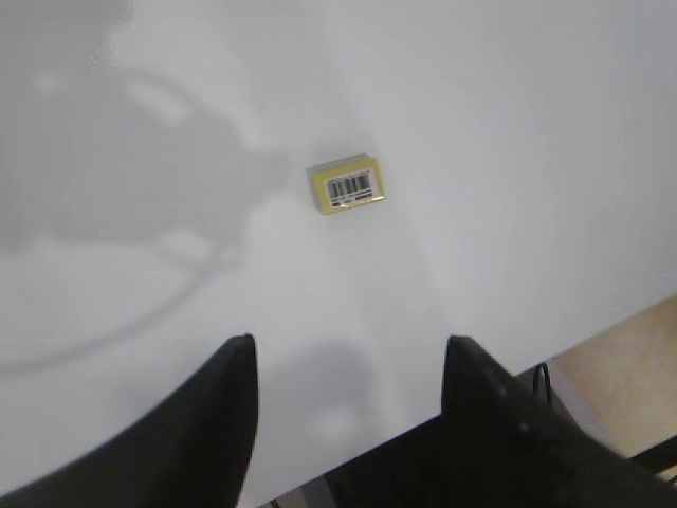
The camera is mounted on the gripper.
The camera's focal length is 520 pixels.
Prompt: Which one is less deep in the scene, the surface at (350,168) or the surface at (556,355)?
Response: The surface at (350,168).

Prompt: Compare the surface at (273,333) with the surface at (514,436): which one is closer to the camera?
Response: The surface at (514,436).

Prompt: Tell me the distance from the viewpoint to the surface at (112,103). No need to be exact.
Response: Approx. 242 mm.

Prompt: Quick one: depth of the surface at (598,305)? No need to be exact.
Response: Approx. 291 mm.

Prompt: Camera-to-surface at (424,79) range? No need to be exact.
Response: Approx. 261 mm.

